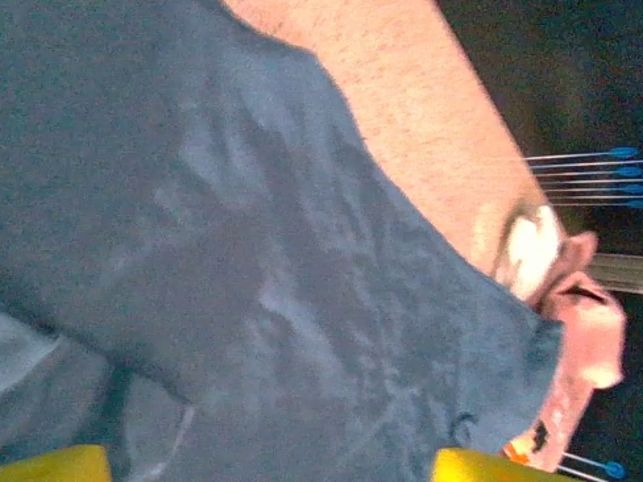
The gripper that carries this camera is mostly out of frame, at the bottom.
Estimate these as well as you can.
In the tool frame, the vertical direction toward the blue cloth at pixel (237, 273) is down.
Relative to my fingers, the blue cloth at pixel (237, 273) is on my left.
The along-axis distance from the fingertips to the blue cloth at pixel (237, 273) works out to 166 mm.
